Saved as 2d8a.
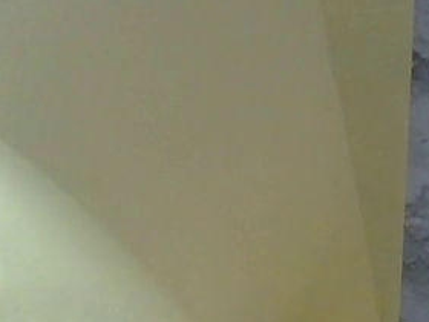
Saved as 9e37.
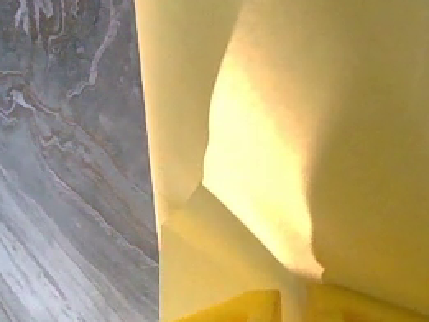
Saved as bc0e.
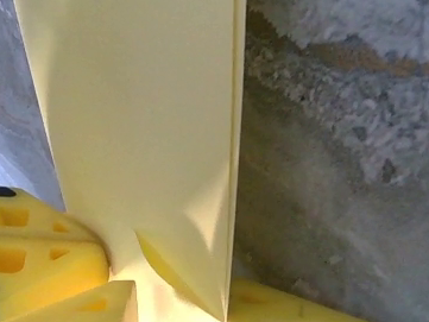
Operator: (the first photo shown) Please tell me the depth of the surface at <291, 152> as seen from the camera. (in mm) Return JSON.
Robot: {"value_mm": 83}
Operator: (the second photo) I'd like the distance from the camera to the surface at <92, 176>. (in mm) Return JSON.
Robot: {"value_mm": 142}
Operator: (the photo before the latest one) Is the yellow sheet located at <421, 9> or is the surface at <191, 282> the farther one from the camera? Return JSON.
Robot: {"value": "surface at <191, 282>"}
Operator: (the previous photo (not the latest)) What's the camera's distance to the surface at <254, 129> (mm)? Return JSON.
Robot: {"value_mm": 92}
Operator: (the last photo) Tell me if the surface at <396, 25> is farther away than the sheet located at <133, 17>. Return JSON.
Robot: {"value": false}
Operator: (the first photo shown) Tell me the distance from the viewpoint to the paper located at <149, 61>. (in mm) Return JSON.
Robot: {"value_mm": 94}
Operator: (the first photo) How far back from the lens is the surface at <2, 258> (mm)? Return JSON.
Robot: {"value_mm": 127}
